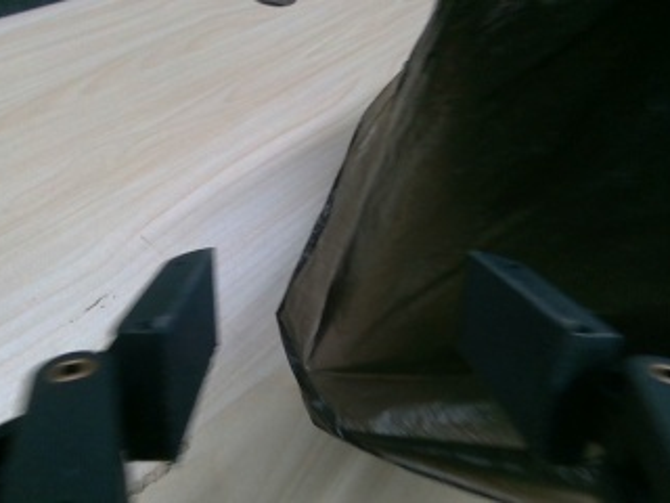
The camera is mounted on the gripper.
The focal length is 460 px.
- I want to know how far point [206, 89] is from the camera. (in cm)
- 33.6cm
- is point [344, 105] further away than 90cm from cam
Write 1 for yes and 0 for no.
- 0
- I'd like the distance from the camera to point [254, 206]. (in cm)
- 27.6cm
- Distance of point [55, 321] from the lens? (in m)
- 0.206m
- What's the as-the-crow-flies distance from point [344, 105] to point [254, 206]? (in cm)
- 13.3cm
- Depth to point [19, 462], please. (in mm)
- 48mm
